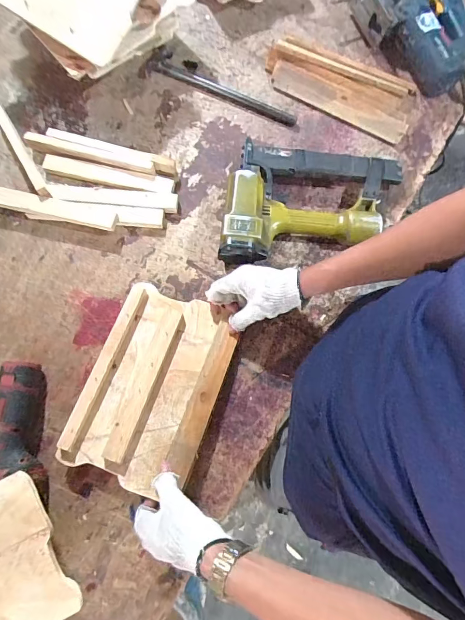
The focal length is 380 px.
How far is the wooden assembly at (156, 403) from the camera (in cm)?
55.4
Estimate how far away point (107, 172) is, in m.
0.66
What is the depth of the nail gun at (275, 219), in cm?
62.6
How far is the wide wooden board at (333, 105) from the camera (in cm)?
70.3
